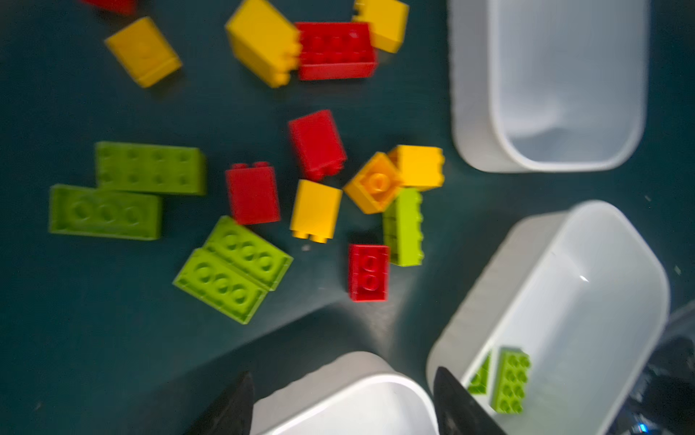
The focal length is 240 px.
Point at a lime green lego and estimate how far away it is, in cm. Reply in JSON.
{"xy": [88, 212], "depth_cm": 17.9}
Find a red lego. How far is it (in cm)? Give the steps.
Pixel: (252, 187)
Edge pixels: (229, 196), (276, 189)
Size in the image = sqrt((276 - 229)^2 + (196 - 189)^2) = 48 px
True size: about 3.5 cm
Distance = focal length * true size / size in the image = 240 * 3.5 / 48 = 17.5 cm
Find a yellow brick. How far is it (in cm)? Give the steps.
Pixel: (138, 46)
Edge pixels: (124, 67), (164, 38)
Size in the image = sqrt((164 - 124)^2 + (67 - 38)^2) = 49 px
True size: about 3.5 cm
Distance = focal length * true size / size in the image = 240 * 3.5 / 49 = 17.1 cm
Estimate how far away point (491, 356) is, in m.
0.272
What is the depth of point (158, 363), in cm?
20.5
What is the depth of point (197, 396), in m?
0.213
